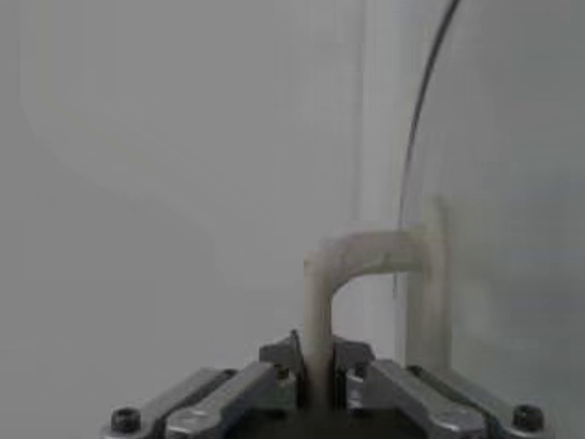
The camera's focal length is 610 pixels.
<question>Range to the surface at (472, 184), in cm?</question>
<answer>~33.5 centimetres</answer>
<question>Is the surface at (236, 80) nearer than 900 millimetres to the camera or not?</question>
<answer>yes</answer>
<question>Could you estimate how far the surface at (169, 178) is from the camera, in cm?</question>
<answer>~51.6 centimetres</answer>
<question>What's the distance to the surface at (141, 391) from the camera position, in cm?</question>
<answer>~53.1 centimetres</answer>
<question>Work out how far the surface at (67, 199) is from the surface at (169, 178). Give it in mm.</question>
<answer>~86 millimetres</answer>
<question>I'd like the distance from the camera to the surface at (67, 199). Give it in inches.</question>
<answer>~19.8 inches</answer>
